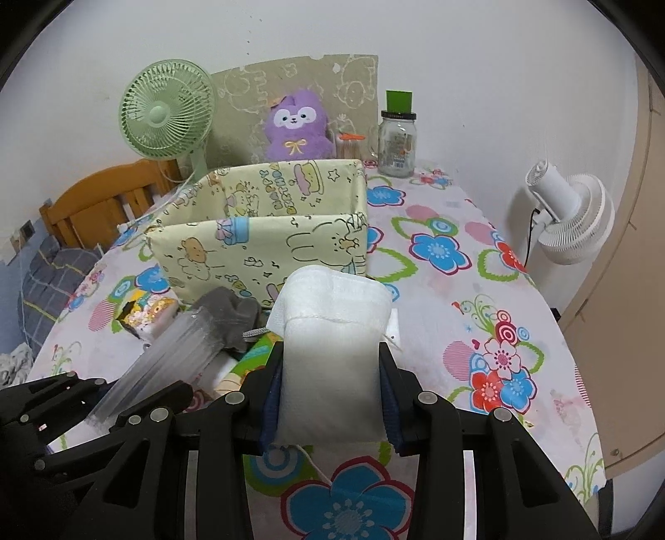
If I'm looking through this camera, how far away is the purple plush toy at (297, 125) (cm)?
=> 45
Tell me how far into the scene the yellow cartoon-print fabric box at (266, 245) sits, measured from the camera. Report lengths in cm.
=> 18
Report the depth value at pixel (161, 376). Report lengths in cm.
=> 12
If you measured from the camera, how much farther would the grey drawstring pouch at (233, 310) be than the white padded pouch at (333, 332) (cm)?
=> 7
